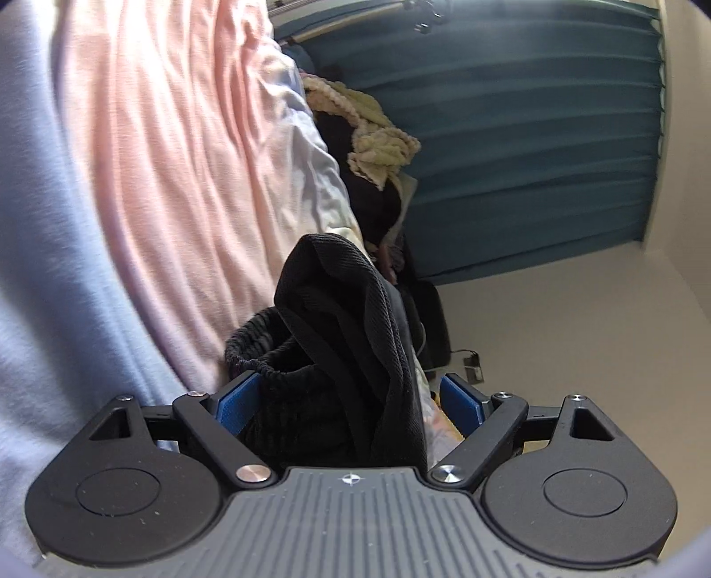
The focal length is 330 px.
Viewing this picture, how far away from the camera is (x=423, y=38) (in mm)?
1052

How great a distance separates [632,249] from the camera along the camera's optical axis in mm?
1746

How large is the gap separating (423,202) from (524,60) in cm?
92.6

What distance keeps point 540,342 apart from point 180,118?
1.911m

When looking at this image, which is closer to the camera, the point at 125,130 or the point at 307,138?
the point at 125,130

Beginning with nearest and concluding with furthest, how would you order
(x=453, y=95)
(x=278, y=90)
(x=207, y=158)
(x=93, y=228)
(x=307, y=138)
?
1. (x=93, y=228)
2. (x=207, y=158)
3. (x=278, y=90)
4. (x=307, y=138)
5. (x=453, y=95)

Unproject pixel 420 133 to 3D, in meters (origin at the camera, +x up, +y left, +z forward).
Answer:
(0.763, -0.306, 1.397)

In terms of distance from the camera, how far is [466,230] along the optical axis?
5.954ft

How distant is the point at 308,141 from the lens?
0.353m

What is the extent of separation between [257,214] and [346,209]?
0.878 feet

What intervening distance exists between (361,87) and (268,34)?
3.751 ft

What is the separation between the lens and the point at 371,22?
1.009 metres

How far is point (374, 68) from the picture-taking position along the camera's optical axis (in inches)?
46.13

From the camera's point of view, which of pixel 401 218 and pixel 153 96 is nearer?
pixel 153 96

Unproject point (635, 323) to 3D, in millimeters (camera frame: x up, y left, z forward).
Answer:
(-149, -1670, 1459)

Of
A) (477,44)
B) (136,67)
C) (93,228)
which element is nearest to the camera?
(93,228)

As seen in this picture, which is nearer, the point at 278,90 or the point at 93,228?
the point at 93,228

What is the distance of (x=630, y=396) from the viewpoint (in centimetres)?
123.1

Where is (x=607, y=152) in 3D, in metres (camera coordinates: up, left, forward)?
(0.807, -1.403, 1.323)

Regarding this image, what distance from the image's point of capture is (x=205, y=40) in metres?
0.193

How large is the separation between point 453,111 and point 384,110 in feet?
1.037

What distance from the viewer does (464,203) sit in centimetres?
168.3

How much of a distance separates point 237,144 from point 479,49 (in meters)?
1.400
